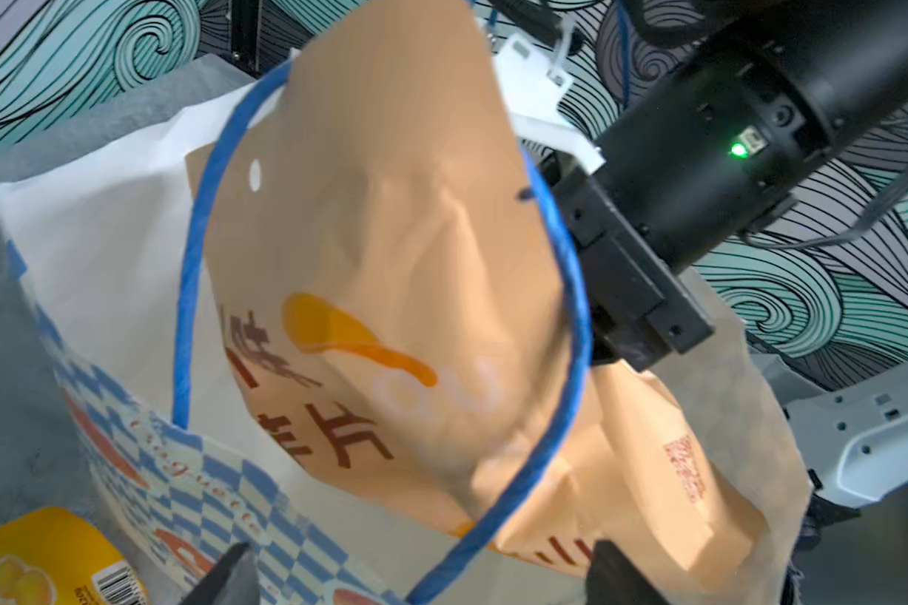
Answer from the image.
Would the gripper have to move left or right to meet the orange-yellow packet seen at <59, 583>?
Left

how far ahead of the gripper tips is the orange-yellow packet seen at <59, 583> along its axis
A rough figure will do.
Approximately 0.11 meters

